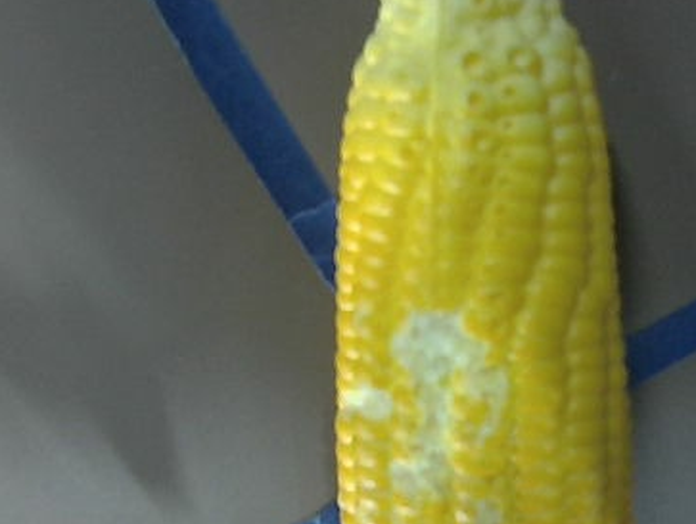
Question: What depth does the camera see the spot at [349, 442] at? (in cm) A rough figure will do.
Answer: ~15 centimetres.

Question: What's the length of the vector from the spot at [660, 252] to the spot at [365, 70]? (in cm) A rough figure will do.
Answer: ~7 centimetres.

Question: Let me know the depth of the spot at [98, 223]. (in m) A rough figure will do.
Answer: ~0.17 metres.

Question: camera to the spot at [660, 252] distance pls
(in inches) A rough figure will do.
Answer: ~7 inches.

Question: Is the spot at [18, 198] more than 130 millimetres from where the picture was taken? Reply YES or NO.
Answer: YES.

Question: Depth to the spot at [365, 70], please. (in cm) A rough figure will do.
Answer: ~14 centimetres.

